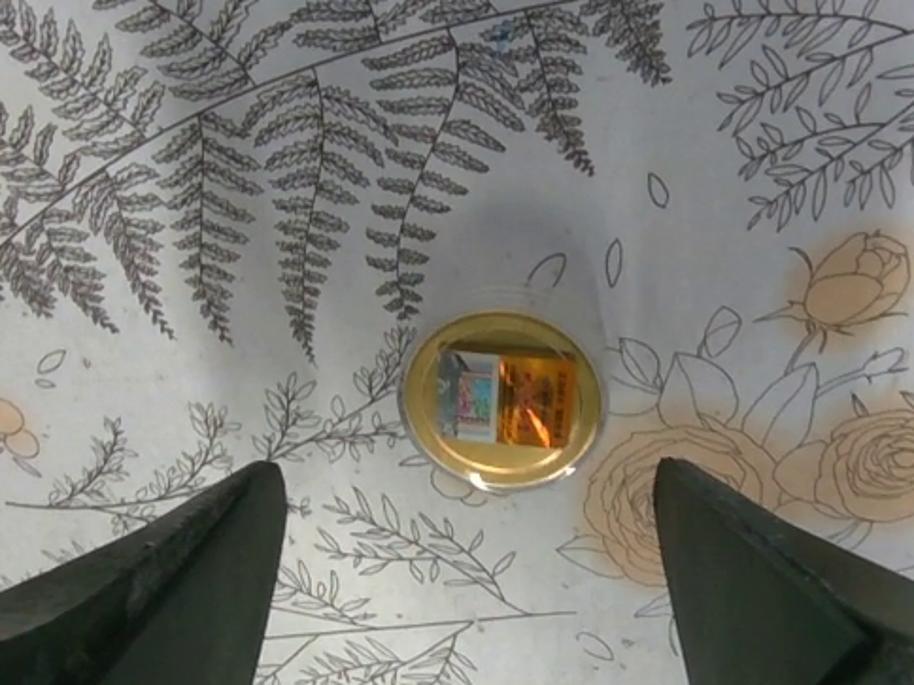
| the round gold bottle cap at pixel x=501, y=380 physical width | 4 cm |
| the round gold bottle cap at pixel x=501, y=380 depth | 15 cm |
